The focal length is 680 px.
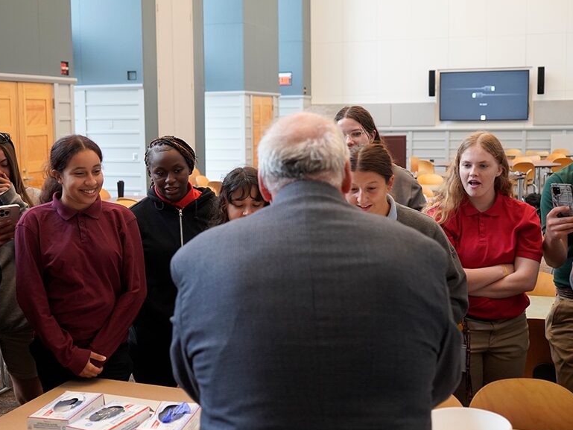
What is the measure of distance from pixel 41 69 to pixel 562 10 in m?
12.6

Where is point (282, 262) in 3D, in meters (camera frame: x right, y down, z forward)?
(-0.01, 0.09, 1.24)

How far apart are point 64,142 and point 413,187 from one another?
1.66 metres

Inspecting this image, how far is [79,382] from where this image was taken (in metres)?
2.63

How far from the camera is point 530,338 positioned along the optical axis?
3.64 metres

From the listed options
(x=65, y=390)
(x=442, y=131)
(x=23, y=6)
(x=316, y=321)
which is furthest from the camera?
(x=442, y=131)

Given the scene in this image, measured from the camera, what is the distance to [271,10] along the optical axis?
14919 mm

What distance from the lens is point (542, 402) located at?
2.39 metres

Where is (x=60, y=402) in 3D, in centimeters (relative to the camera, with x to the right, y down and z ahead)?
(-72, 60, 215)

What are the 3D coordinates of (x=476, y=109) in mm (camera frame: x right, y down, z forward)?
(4649, -2589, 16551)

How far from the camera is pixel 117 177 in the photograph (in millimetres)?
11324

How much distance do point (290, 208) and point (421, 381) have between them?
41 cm

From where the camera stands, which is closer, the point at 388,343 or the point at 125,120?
the point at 388,343

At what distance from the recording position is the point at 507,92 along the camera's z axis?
1635cm

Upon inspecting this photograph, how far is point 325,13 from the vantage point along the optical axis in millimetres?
17717

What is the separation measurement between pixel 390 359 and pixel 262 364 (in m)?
0.23

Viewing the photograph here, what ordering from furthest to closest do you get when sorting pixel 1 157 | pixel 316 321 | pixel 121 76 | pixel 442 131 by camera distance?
1. pixel 442 131
2. pixel 121 76
3. pixel 1 157
4. pixel 316 321

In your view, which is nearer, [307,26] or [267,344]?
[267,344]

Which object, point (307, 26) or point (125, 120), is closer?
point (125, 120)

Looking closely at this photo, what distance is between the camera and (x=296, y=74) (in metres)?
17.5

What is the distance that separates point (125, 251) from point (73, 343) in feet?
1.37

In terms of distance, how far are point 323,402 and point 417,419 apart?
0.20 m

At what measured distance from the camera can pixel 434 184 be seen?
368 inches
